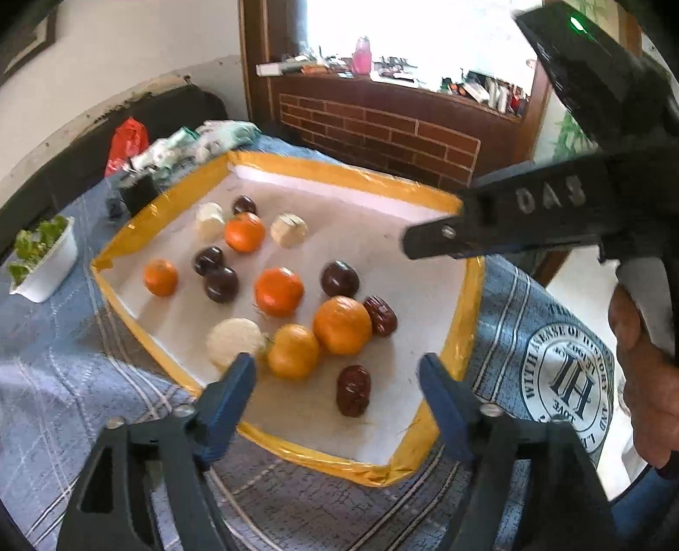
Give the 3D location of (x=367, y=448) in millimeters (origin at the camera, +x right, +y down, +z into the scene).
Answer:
(17, 101, 131)

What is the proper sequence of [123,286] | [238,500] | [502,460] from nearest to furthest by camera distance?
[502,460] → [238,500] → [123,286]

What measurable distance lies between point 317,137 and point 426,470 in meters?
1.166

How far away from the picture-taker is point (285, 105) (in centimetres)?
108.0

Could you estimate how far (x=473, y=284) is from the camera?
0.165 m

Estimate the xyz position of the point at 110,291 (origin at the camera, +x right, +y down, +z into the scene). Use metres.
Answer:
(-0.217, 0.013, 0.181)

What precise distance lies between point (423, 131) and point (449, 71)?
0.831 feet

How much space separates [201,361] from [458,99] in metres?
0.836

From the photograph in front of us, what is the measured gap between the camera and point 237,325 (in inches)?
6.01

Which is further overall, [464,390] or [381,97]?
[381,97]

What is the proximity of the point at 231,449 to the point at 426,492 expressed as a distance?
0.121m

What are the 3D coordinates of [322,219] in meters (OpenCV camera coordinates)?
(-0.017, -0.057, 0.264)

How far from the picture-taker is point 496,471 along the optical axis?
0.044 metres

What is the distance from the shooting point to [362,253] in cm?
23.2

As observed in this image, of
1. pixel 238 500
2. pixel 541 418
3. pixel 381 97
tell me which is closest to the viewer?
pixel 238 500

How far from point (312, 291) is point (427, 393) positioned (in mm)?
132

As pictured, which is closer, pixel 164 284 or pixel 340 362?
pixel 340 362

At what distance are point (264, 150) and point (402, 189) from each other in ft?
0.893

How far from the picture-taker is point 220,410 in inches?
2.75

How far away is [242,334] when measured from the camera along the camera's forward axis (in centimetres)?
14.9

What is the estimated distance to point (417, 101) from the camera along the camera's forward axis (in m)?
0.664

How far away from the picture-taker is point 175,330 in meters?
0.183

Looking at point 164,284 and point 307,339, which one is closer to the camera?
point 307,339
